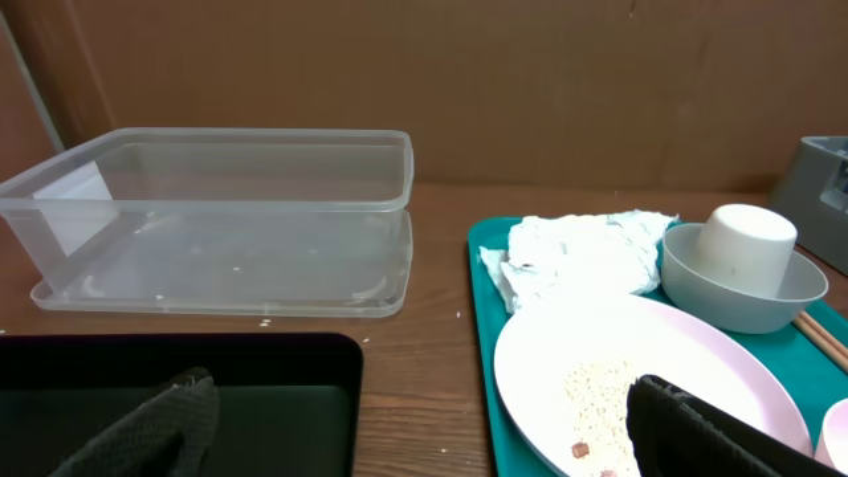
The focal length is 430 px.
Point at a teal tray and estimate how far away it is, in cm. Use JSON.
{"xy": [804, 370], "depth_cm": 31.9}
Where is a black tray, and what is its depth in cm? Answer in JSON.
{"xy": [77, 379], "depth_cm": 28.5}
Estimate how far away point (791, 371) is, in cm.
31.8
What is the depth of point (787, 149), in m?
0.582
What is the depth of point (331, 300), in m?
0.369
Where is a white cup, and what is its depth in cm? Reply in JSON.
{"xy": [746, 239], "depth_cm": 32.6}
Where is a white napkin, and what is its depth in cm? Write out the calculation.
Pixel: (581, 256)
Endpoints: (488, 269), (655, 245)
Size in the image = sqrt((655 - 488)^2 + (269 - 245)^2) = 169 px
Actual size: about 15.7 cm
Distance from the camera = focal length * actual size / size in the image = 430 * 15.7 / 169 = 39.9 cm
